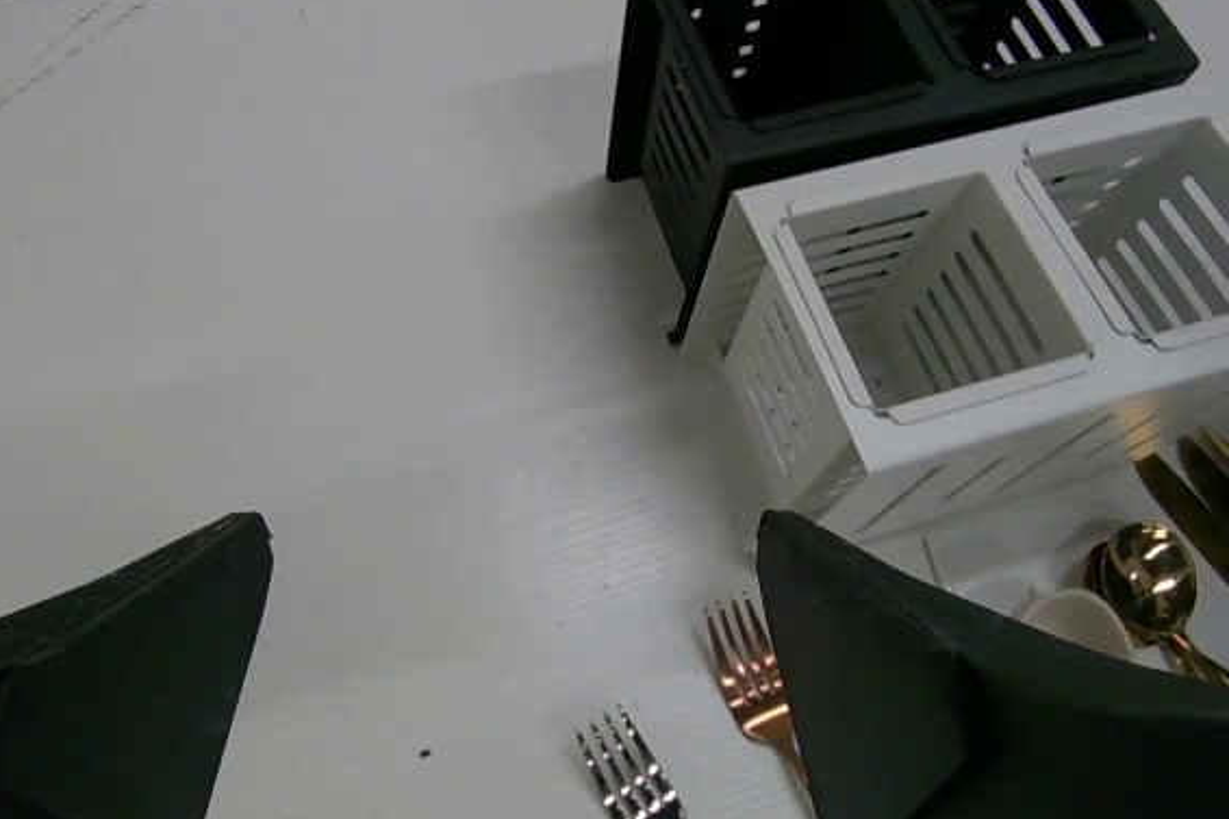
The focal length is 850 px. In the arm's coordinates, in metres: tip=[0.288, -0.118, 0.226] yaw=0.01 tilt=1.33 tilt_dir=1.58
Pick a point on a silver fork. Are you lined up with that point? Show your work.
Silver fork: pixel (643, 804)
Spot straight below the gripper: (520, 704)
Error right in the image ≈ 0.048 m
Error up in the image ≈ -0.037 m
Image right, in the arm's axes = (cos(yaw), sin(yaw)) = (cos(0.01), sin(0.01)) = (1.000, 0.010)
Image up, in the arm's axes = (-sin(yaw), cos(yaw)) = (-0.010, 1.000)
Move = error right × image right + error up × image up = 0.048 × (1.000, 0.010) + (-0.037) × (-0.010, 1.000) = (0.048, -0.037) m
Target = tip + move = (0.288, -0.118) + (0.048, -0.037) = (0.336, -0.155) m
Length of the move = √(0.048² + (-0.037)²) = 0.061 m
Lined up (within 0.02 m)? 0.061 ≥ 0.02, so no
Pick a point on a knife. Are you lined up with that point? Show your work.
Knife: pixel (1177, 500)
Spot straight below the gripper: (520, 704)
Error right in the image ≈ 0.295 m
Error up in the image ≈ 0.087 m
Image right, in the arm's axes = (cos(yaw), sin(yaw)) = (cos(0.01), sin(0.01)) = (1.000, 0.010)
Image up, in the arm's axes = (-sin(yaw), cos(yaw)) = (-0.010, 1.000)
Move = error right × image right + error up × image up = 0.295 × (1.000, 0.010) + 0.087 × (-0.010, 1.000) = (0.294, 0.090) m
Target = tip + move = (0.288, -0.118) + (0.294, 0.090) = (0.582, -0.028) m
Length of the move = √(0.294² + 0.090²) = 0.307 m
Lined up (within 0.02 m)? 0.307 ≥ 0.02, so no
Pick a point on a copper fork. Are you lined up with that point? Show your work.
Copper fork: pixel (743, 654)
Spot straight below the gripper: (520, 704)
Error right in the image ≈ 0.091 m
Error up in the image ≈ 0.019 m
Image right, in the arm's axes = (cos(yaw), sin(yaw)) = (cos(0.01), sin(0.01)) = (1.000, 0.010)
Image up, in the arm's axes = (-sin(yaw), cos(yaw)) = (-0.010, 1.000)
Move = error right × image right + error up × image up = 0.091 × (1.000, 0.010) + 0.019 × (-0.010, 1.000) = (0.091, 0.020) m
Target = tip + move = (0.288, -0.118) + (0.091, 0.020) = (0.379, -0.098) m
Length of the move = √(0.091² + 0.020²) = 0.093 m
Lined up (within 0.02 m)? 0.093 ≥ 0.02, so no
